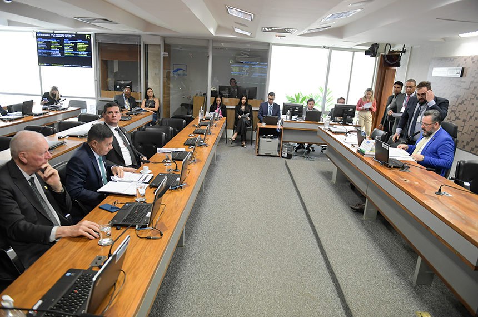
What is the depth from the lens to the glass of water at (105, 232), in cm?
192.0
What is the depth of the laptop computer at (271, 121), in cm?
713.7
